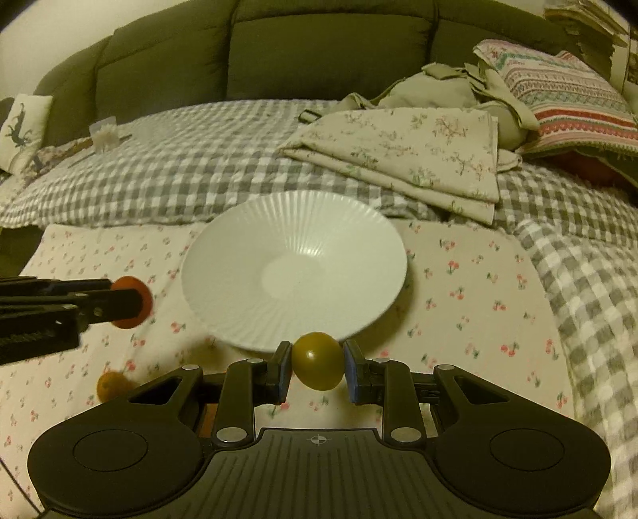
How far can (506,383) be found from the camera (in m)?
0.193

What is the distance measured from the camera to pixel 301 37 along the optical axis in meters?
0.604

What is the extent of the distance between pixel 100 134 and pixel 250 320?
0.618 meters

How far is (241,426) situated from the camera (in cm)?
6.0

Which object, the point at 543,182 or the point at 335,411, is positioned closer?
the point at 335,411

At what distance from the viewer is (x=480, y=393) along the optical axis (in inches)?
2.84

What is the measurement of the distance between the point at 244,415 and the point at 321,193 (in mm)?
301

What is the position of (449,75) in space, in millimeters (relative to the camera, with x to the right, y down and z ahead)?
(286, -443, 500)

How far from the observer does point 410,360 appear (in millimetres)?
228

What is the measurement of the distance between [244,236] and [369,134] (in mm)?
260

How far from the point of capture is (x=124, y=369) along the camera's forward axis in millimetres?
226

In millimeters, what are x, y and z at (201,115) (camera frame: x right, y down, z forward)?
(-294, -395, 615)

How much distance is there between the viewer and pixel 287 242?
1.063ft

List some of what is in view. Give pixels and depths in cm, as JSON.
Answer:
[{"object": "white plate", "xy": [239, 255], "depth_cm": 30.4}, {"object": "yellow-green fruit", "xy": [318, 360], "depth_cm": 12.7}]

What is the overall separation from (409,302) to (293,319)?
108 millimetres

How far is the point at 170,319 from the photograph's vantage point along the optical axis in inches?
10.49

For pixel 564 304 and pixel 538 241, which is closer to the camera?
pixel 564 304

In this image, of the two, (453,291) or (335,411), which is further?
(453,291)
